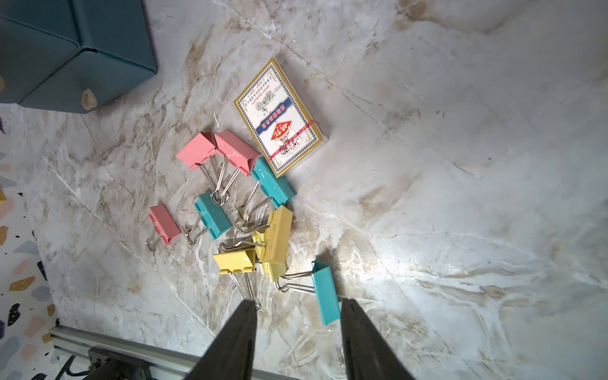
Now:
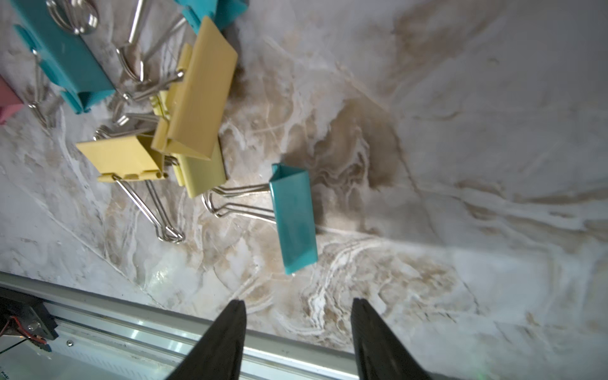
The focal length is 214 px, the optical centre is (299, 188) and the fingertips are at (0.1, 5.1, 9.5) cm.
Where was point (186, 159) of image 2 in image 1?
[272, 263]
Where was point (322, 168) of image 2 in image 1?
[338, 262]
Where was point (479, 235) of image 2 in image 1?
[430, 298]
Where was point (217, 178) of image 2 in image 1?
[284, 270]
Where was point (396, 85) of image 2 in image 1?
[366, 223]
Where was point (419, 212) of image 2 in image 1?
[394, 285]
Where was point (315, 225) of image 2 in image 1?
[338, 295]
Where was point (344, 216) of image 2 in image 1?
[354, 289]
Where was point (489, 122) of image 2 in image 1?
[412, 238]
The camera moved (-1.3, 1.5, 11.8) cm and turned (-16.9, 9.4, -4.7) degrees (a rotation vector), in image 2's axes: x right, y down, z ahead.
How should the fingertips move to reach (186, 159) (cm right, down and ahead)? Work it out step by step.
Match in image 1: (272, 263)
Lens distortion: small
Without the rotation = (272, 263) rotated by (16.9, -9.4, 4.7) degrees = (234, 195)
Parallax in x = 234 - 186 = 48 px
Pixels from centre = 234 - 299 = -65 px
Depth = (focal length * move right - pixels from centre * move ahead) / parallax = (214 * (-1.3) - (-65) * 11.8) / 48 = (-278.2 - (-767)) / 48 = 488.8 / 48 = 10.2 cm
Right of the camera = (x - centre x) * depth / focal length = (186 - 299) * 10.2 / 214 = -5.4 cm
Down from the camera = (y - centre y) * depth / focal length = (159 - 188) * 10.2 / 214 = -1.4 cm
Offset = (right, down, depth) - fingertips = (-5.4, -1.4, 10.2) - (0.1, 5.1, 9.5) = (-5.5, -6.5, 0.7) cm
Between the fingers? no
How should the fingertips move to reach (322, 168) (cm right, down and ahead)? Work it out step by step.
Match in image 1: (338, 262)
Lens distortion: small, but non-square pixels can throw off triangulation
Depth by eye ≈ 11.5 cm
Right of the camera = (x - centre x) * depth / focal length = (322 - 299) * 11.5 / 214 = 1.2 cm
Down from the camera = (y - centre y) * depth / focal length = (168 - 188) * 11.5 / 214 = -1.1 cm
Offset = (right, down, depth) - fingertips = (1.2, -1.1, 11.5) - (0.1, 5.1, 9.5) = (1.1, -6.2, 2.0) cm
Between the fingers? no
